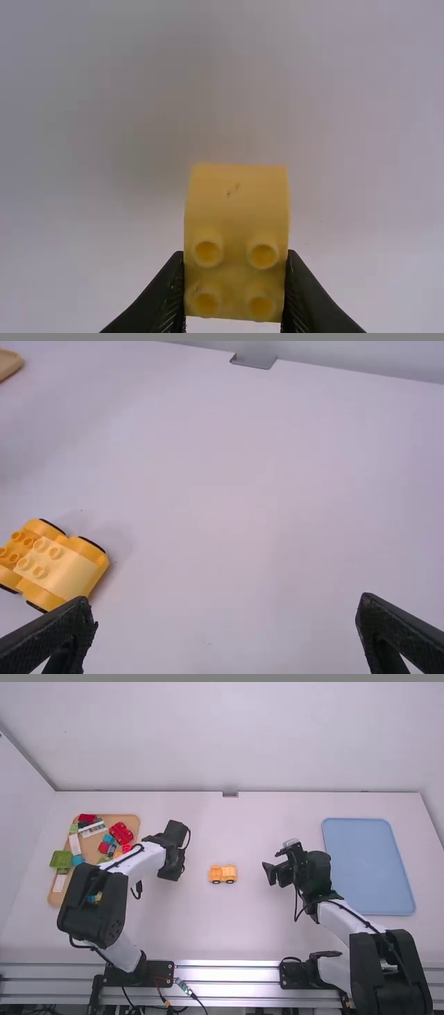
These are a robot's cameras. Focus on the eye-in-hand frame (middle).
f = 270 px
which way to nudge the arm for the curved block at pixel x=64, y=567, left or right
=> Left, I think.
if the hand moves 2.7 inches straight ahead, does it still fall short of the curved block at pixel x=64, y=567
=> yes
